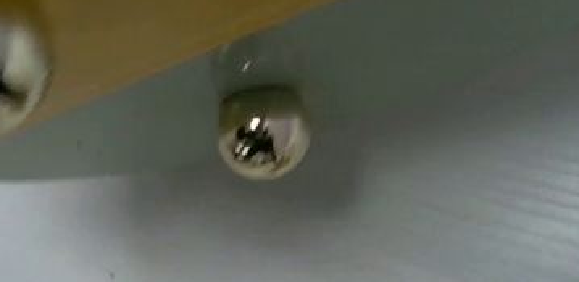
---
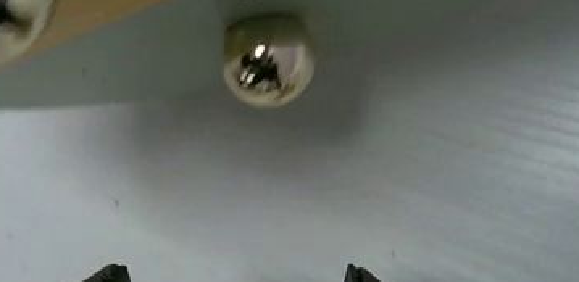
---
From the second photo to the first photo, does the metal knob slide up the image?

no

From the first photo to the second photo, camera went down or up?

down

